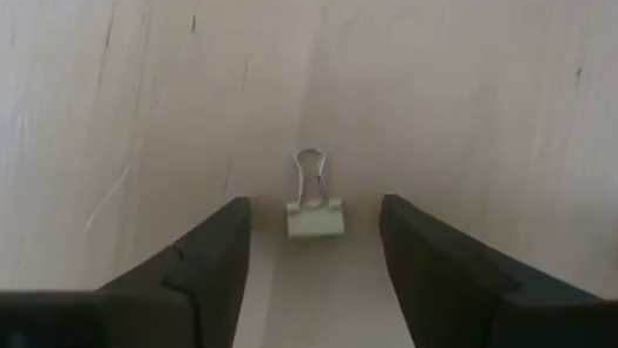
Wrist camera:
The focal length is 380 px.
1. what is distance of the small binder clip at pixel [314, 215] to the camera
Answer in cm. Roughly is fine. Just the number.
10
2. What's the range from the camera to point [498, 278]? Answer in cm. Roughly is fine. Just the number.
7
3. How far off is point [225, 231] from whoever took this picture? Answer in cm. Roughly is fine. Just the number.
8
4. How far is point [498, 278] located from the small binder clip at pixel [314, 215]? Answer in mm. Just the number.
48
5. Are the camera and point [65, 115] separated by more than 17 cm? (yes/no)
no
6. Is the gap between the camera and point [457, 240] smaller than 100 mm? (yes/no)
yes
